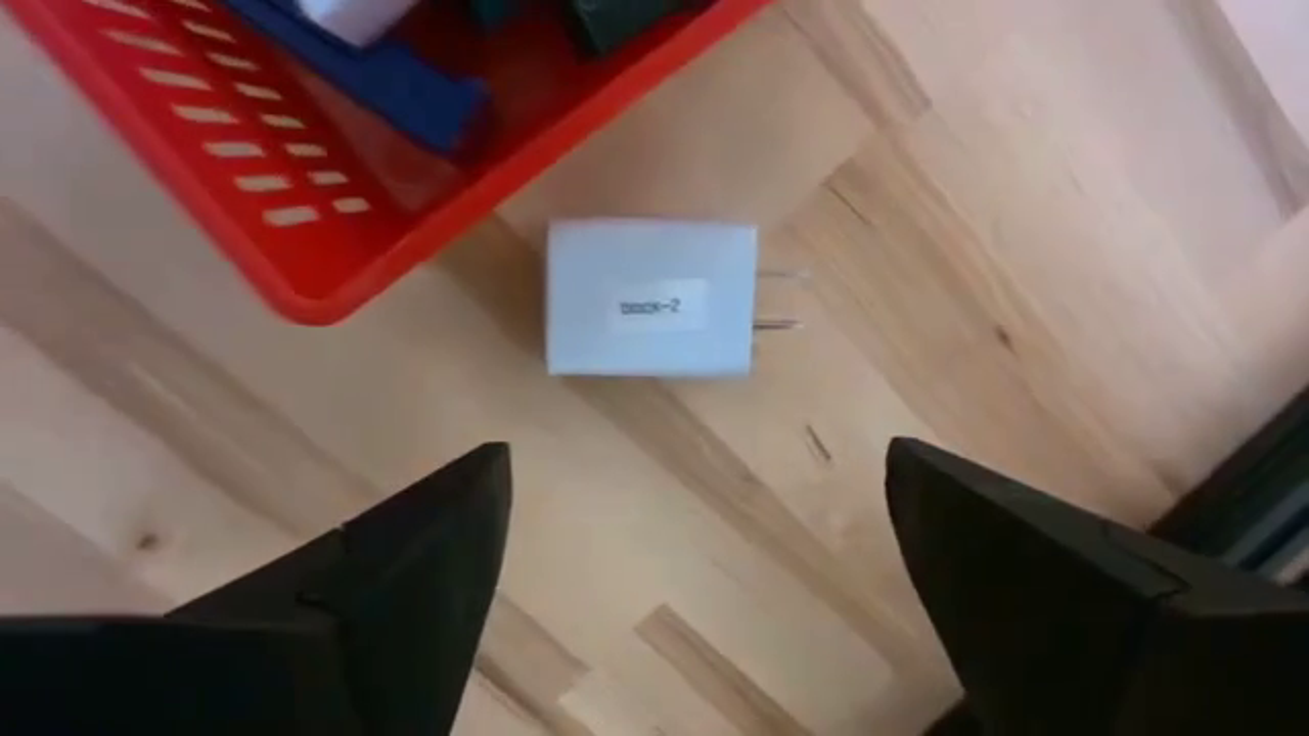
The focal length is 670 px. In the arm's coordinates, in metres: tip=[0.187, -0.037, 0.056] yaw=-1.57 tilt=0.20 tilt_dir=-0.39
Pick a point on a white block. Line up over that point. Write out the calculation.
White block: at (651, 299)
Spot straight below the gripper: (669, 383)
Gap right in the image: about -0.007 m
Gap up in the image: about 0.025 m
Image right, in the arm's axes = (cos(yaw), sin(yaw)) = (cos(-1.57), sin(-1.57)) = (0.001, -1.000)
Image up, in the arm's axes = (-sin(yaw), cos(yaw)) = (1.000, 0.001)
Move = gap right * image right + gap up * image up = -0.007 * (0.001, -1.000) + 0.025 * (1.000, 0.001) = (0.025, 0.007) m
New position = tip + move = (0.187, -0.037) + (0.025, 0.007) = (0.212, -0.030) m
Length of the move = sqrt(0.025^2 + 0.007^2) = 0.026 m
Lined up before the move (within 0.02 m)? 0.026 >= 0.02, so no
